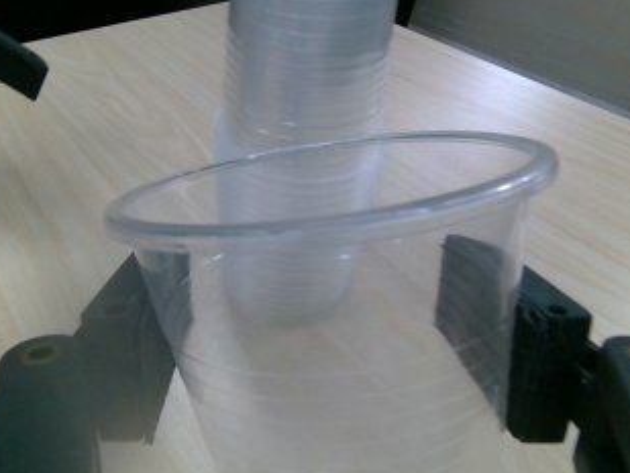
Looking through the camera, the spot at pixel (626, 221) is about 31.3 cm away.
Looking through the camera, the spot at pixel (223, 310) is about 6.5 cm away.
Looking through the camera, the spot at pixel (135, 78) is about 39.4 cm away.
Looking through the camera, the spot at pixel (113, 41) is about 45.1 cm away.
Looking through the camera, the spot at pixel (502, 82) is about 45.5 cm away.
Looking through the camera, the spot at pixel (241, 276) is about 6.1 cm away.
